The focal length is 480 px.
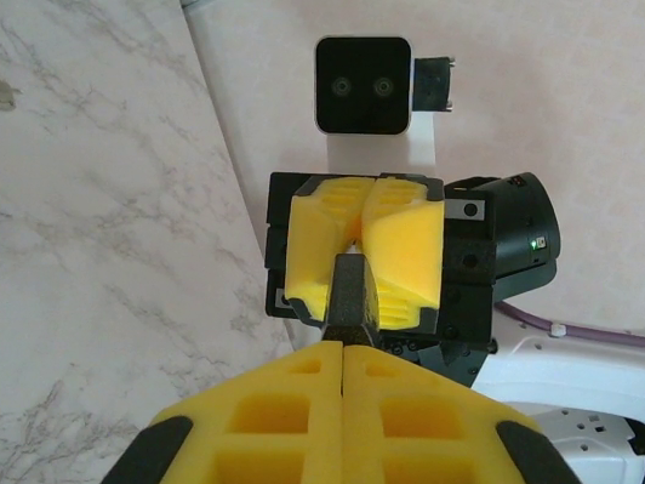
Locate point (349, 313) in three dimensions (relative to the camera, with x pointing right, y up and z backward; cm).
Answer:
(0.6, -1.4, -9.7)

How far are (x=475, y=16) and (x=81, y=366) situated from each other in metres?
0.73

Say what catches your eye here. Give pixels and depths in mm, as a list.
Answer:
- small dark metal lock (355,289): 104 mm

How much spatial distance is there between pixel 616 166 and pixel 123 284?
0.69m

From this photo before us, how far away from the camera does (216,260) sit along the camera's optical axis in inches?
22.81

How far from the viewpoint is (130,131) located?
49.0 cm

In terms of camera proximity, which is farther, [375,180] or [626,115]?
[626,115]

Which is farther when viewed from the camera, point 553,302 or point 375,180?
point 553,302

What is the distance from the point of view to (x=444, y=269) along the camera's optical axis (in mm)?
202

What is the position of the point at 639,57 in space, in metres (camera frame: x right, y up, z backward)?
(0.479, 0.278, -0.682)

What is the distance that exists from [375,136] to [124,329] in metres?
0.27

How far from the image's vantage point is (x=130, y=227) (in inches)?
16.96

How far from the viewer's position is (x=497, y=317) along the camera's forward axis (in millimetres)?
339

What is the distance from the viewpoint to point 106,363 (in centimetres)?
34.4

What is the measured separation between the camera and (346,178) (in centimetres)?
18.5

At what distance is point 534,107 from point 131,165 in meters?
0.59

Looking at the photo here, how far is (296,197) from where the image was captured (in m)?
0.16

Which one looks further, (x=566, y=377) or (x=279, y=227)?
(x=566, y=377)
